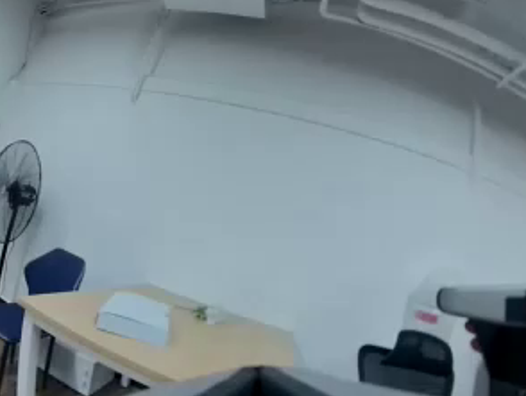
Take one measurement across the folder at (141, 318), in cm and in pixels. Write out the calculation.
True size: about 25.6 cm
Opposite edges: (101, 308), (169, 326)
Size in the image = sqrt((169 - 101)^2 + (326 - 308)^2) = 70 px
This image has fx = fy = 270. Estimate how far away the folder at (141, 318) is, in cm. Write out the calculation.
Depth = focal length * true size / size in the image = 270 * 25.6 / 70 = 98.7 cm
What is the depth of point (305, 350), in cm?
175.5
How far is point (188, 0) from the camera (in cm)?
189.2
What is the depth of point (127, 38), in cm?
229.2
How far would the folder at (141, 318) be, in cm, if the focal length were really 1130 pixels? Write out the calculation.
Depth = focal length * true size / size in the image = 1130 * 25.6 / 70 = 413.3 cm
